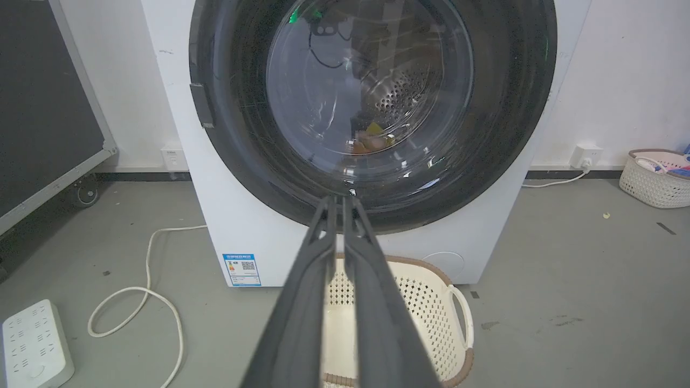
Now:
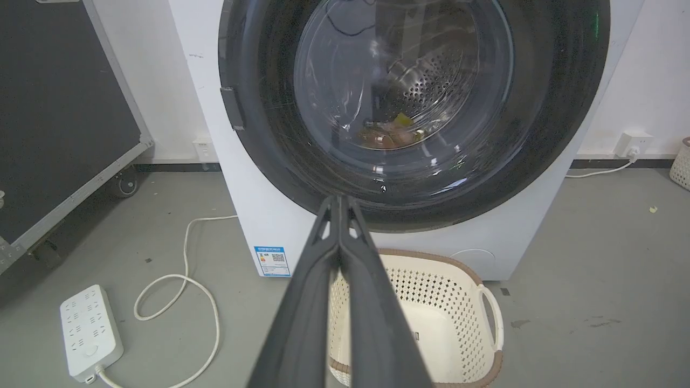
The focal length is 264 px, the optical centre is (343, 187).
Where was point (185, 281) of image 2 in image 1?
[147, 294]
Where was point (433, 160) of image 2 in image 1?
[403, 163]
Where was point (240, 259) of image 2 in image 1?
[207, 270]
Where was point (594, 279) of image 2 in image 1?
[556, 280]
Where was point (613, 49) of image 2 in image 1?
[561, 60]
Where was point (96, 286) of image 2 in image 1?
[45, 302]
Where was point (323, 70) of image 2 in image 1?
[295, 72]
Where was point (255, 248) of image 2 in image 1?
[224, 256]
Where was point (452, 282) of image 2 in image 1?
[423, 285]
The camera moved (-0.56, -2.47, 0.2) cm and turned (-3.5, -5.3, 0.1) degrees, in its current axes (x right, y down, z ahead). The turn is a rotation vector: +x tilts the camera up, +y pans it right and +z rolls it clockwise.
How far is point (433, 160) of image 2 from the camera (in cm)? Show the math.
Match in image 1: (403, 163)
Lens distortion: small
Without the rotation = (403, 163) rotated by (3.5, 5.3, -0.1) degrees = (430, 146)
Parallax in y = 146 - 160 = -14 px
Pixels from centre = 146 - 187 = -41 px
Depth = (focal length · move down - pixels from centre · move ahead) / parallax = (264 · (-2.47) - (-41) · 0.2) / (-14) = (-652.08 - (-8.2)) / (-14) = -643.88 / (-14) = 46.0 cm
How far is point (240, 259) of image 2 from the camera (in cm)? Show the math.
Match in image 1: (207, 270)
Lens distortion: small
Without the rotation = (207, 270) rotated by (3.5, 5.3, -0.1) degrees = (239, 250)
Parallax in y = 250 - 259 = -9 px, too small to triangulate
Depth ≈ 74.9 cm
